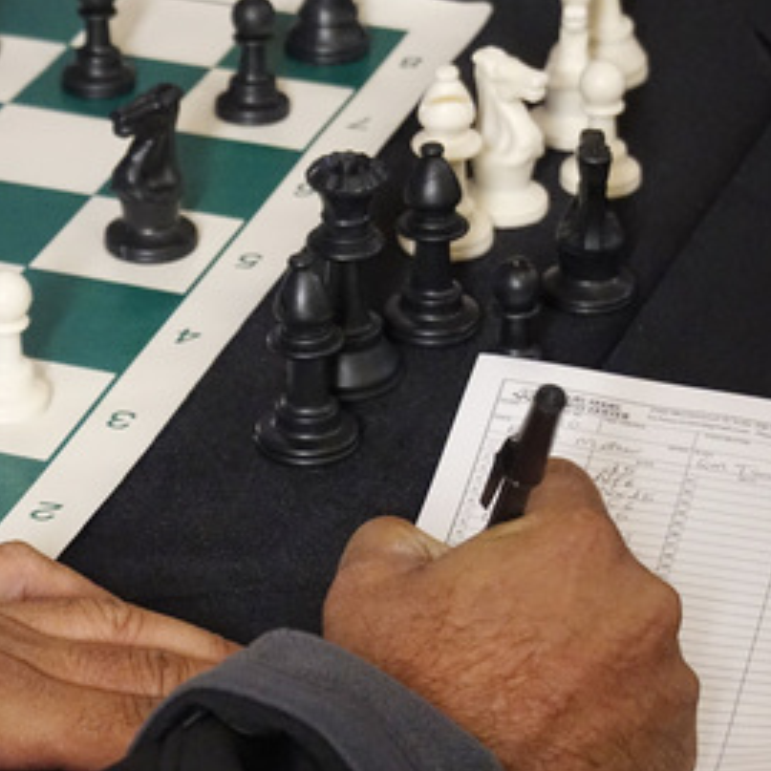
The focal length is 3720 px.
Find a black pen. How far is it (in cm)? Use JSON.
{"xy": [523, 457], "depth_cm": 104.4}
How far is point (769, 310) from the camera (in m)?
1.229
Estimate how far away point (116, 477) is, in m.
1.171
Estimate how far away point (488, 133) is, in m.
1.321
